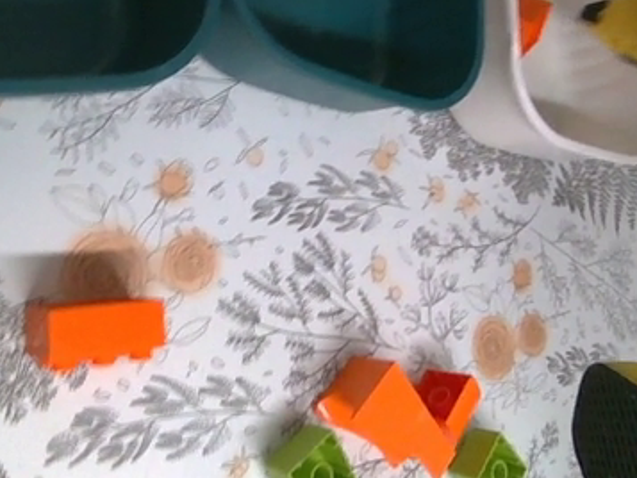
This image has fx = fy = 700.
As a shutter curtain closes across the frame starting from the right, which is hidden last, the green brick at pixel (x=309, y=471) or the orange brick at pixel (x=72, y=334)?
a. the orange brick
b. the green brick
a. the orange brick
Between saying the orange brick at pixel (x=72, y=334) is on the photo's right and saying it is on the photo's left, which is accurate, the first or the second?
a. the second
b. the first
a. the second
